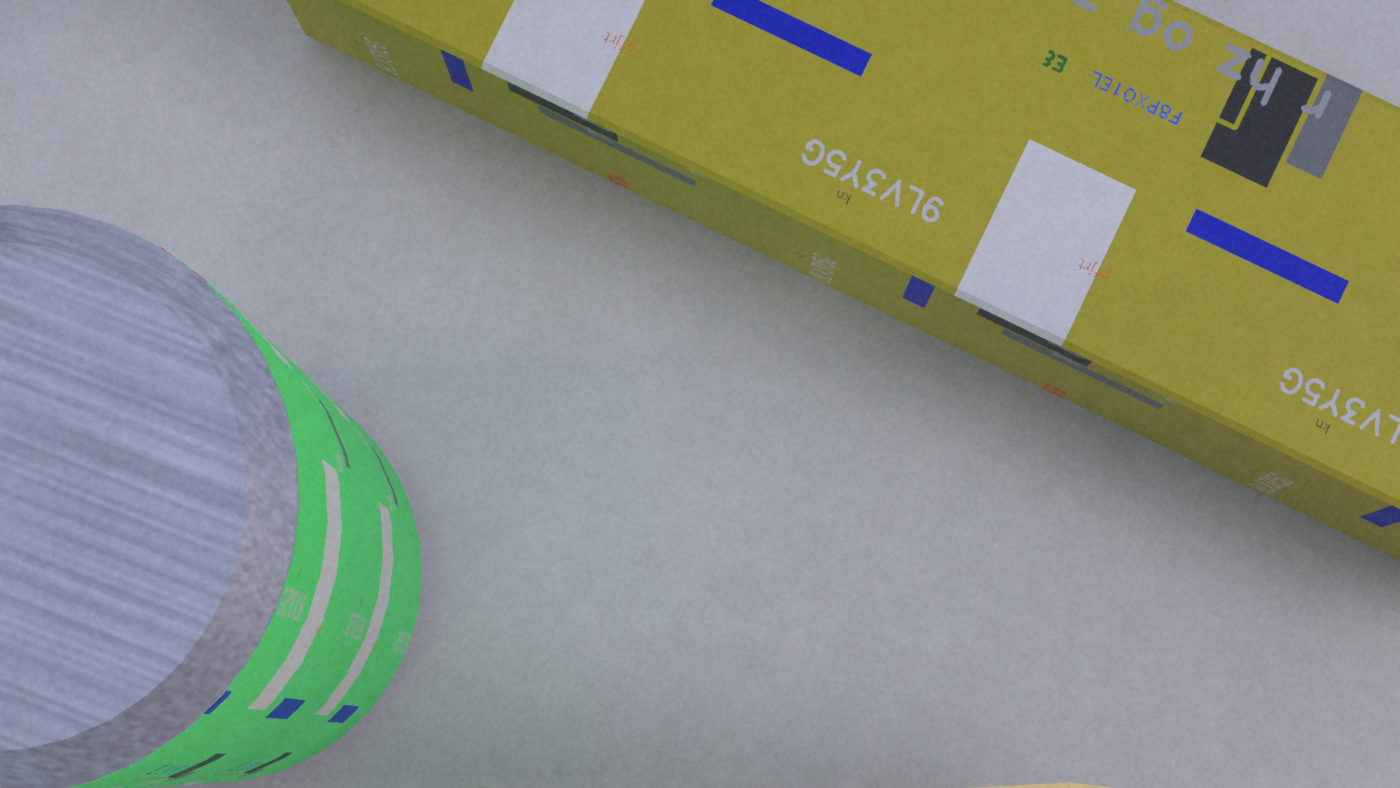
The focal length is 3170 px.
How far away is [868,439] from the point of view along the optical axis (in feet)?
1.357

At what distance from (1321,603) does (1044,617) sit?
3.6cm

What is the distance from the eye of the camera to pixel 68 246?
0.282 meters

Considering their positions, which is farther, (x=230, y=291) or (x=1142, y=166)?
(x=230, y=291)

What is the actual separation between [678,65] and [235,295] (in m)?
0.074

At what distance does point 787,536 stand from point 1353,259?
3.25 inches

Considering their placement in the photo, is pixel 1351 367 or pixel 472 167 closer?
pixel 1351 367

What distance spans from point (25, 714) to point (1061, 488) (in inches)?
6.83

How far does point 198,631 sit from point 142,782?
0.137ft

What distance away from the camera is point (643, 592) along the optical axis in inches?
16.20

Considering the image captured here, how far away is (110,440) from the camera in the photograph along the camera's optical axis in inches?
10.99

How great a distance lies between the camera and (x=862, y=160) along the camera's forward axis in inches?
14.90

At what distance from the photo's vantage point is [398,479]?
0.406 m

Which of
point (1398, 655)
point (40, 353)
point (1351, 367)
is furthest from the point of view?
point (1398, 655)

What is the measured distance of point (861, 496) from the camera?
413 millimetres

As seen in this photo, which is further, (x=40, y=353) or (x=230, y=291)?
(x=230, y=291)

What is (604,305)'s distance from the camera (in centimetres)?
41.6

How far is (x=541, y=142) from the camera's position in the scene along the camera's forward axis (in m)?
0.413

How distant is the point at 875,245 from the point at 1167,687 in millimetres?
76

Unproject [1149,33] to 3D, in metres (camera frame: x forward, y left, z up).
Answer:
(0.380, -0.054, 0.043)

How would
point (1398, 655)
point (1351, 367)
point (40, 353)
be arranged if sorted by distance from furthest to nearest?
point (1398, 655)
point (1351, 367)
point (40, 353)

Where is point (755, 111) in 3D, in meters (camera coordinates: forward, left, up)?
(0.379, -0.007, 0.034)

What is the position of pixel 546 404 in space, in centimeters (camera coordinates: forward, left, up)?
(41.4, 2.0, -0.1)
